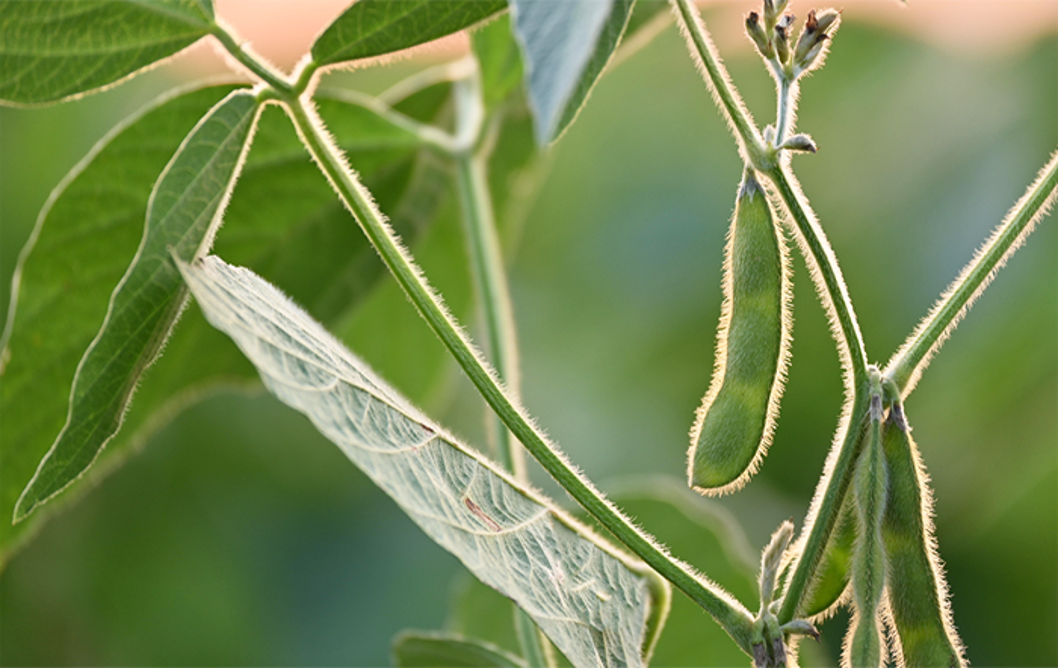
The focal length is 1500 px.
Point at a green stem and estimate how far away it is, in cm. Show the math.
Pixel: (494, 393)
Edge pixels: (286, 103), (744, 647)
Size in the image = √((744 − 286)² + (647 − 103)²) = 711 px
Real size ≈ 10.3 cm
Depth = focal length × real size ÷ size in the image = 1500 × 10.3 ÷ 711 = 21.7 cm
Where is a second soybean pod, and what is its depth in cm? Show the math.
Pixel: (745, 349)
Edge pixels: (724, 491), (751, 171)
Size in the image = √((751 − 724)² + (491 − 171)²) = 321 px
Real size ≈ 4.6 cm
Depth = focal length × real size ÷ size in the image = 1500 × 4.6 ÷ 321 = 21.5 cm
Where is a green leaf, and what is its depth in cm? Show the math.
Pixel: (148, 292)
Edge pixels: (18, 519), (245, 89)
Size in the image = √((245 − 18)² + (519 − 89)²) = 486 px
Real size ≈ 7.2 cm
Depth = focal length × real size ÷ size in the image = 1500 × 7.2 ÷ 486 = 22.2 cm
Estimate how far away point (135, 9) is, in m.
0.23
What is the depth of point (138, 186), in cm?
27.8
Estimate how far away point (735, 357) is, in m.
0.22
